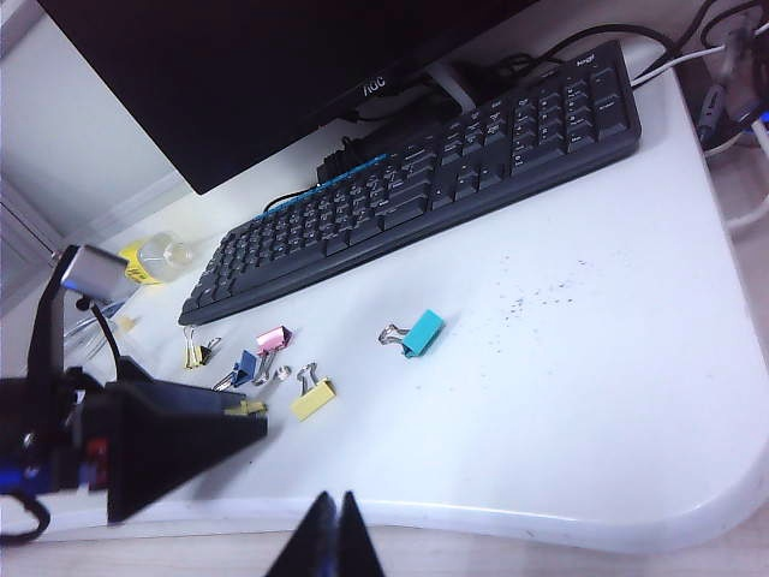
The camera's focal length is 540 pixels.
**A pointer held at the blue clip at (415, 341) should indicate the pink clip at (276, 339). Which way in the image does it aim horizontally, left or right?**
left

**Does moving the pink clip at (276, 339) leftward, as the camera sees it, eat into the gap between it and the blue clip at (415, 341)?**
no

